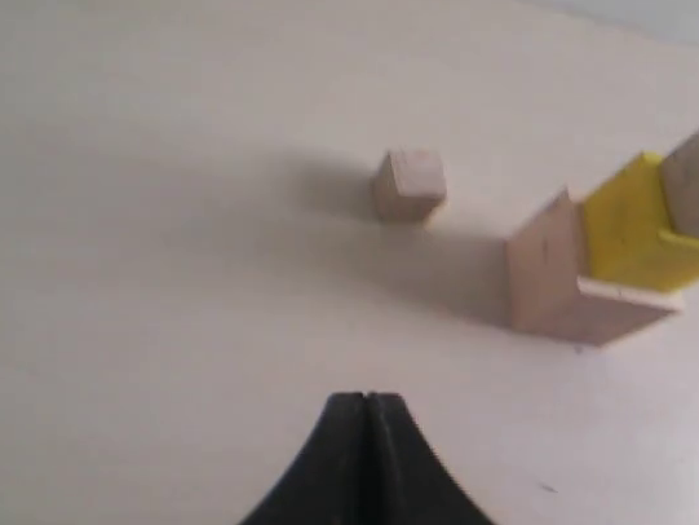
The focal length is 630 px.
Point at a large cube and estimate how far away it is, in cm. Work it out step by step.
Location: (557, 303)
Endpoints: (513, 235), (622, 336)
Size in pixels = √((622 − 513)² + (336 − 235)²) = 149 px
Actual size ≈ 10.4 cm
Depth = focal length × actual size ÷ size in pixels = 630 × 10.4 ÷ 149 = 44.0 cm
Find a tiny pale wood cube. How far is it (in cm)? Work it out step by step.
Location: (408, 184)
Endpoints: (372, 186), (446, 186)
Size in pixels = 446 − 372 = 74 px
Actual size ≈ 5.5 cm
Depth = focal length × actual size ÷ size in pixels = 630 × 5.5 ÷ 74 = 46.8 cm
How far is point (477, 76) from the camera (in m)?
0.563
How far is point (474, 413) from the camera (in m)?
0.419
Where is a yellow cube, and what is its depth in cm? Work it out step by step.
Location: (635, 248)
Endpoints: (599, 186), (687, 283)
Size in pixels = √((687 − 599)² + (283 − 186)²) = 131 px
Actual size ≈ 7.7 cm
Depth = focal length × actual size ÷ size in pixels = 630 × 7.7 ÷ 131 = 37.0 cm
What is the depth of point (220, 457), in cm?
35.6
